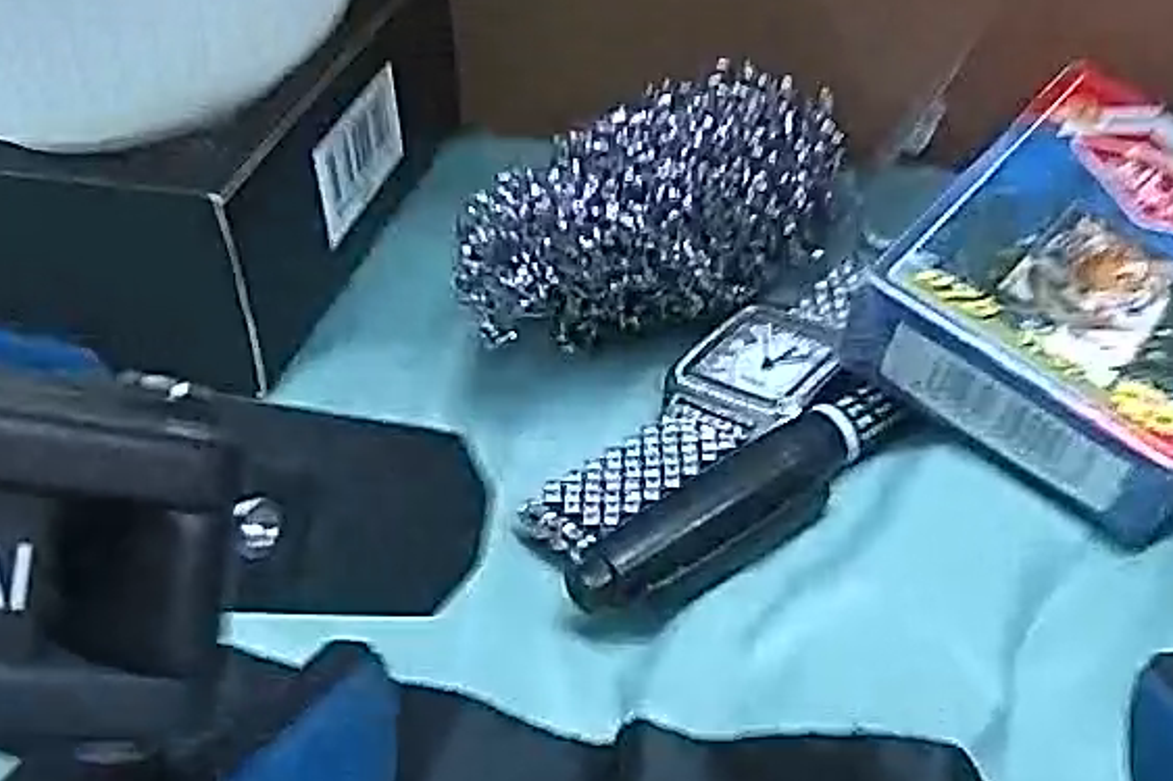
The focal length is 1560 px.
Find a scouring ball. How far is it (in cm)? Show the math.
Position in the image: (680, 203)
Edges: (465, 307), (839, 128)
Apparent span = √((839 − 465)² + (307 − 128)²) = 415 px
Physical span ≈ 6.9 cm
Depth = focal length × physical span ÷ apparent span = 1560 × 6.9 ÷ 415 = 25.9 cm
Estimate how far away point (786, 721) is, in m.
0.20
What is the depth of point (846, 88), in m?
0.30
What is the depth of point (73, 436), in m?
0.07
